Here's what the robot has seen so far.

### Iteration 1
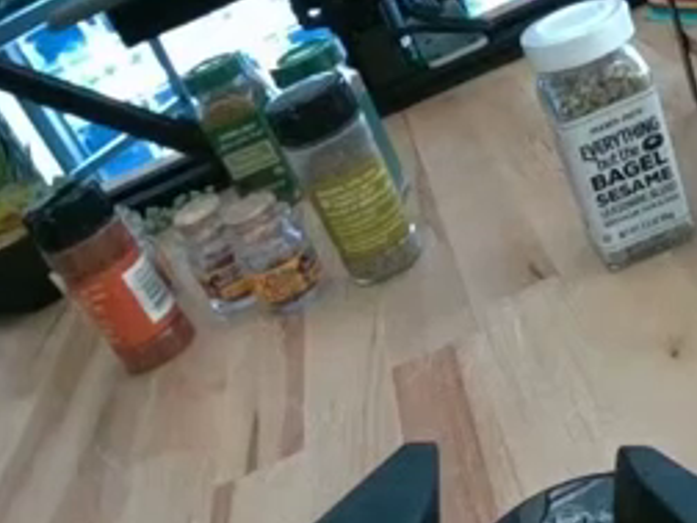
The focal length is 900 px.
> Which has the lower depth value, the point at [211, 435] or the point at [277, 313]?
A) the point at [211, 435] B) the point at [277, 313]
A
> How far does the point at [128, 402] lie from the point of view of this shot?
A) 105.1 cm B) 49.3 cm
B

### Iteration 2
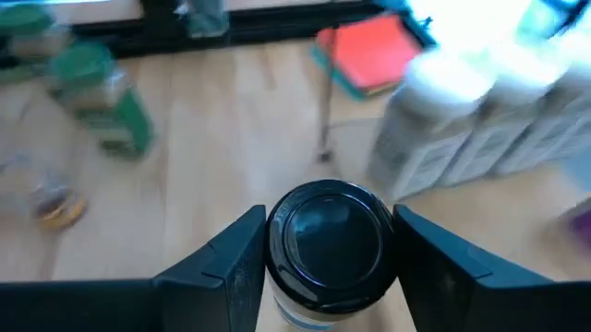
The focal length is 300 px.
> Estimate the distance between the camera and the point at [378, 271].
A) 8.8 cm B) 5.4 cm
A
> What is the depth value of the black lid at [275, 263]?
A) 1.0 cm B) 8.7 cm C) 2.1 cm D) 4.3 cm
B
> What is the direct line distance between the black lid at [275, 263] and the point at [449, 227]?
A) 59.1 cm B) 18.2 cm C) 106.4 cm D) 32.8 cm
B

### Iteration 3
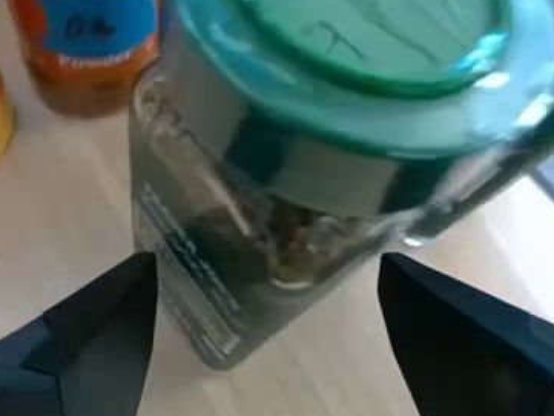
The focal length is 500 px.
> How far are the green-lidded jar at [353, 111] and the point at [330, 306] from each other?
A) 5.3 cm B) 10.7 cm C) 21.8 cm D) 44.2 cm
B
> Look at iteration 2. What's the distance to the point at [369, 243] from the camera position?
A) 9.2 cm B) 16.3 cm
A
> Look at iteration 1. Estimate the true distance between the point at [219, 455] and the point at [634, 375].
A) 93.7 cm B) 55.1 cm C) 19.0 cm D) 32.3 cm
C
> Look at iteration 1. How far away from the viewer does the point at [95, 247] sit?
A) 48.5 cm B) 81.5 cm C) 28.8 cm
A
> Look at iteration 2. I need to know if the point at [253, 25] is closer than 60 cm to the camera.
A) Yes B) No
A
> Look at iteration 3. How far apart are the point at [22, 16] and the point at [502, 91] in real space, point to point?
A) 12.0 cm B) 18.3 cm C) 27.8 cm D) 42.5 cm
A
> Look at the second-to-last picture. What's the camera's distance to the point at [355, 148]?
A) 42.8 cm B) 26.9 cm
B
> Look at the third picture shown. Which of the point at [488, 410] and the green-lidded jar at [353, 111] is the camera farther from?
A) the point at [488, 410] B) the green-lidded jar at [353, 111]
A
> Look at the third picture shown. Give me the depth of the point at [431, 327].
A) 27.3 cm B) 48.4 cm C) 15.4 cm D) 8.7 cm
D
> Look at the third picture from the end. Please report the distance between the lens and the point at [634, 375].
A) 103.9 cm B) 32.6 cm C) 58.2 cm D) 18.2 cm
B
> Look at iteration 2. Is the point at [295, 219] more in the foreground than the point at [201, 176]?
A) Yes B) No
A
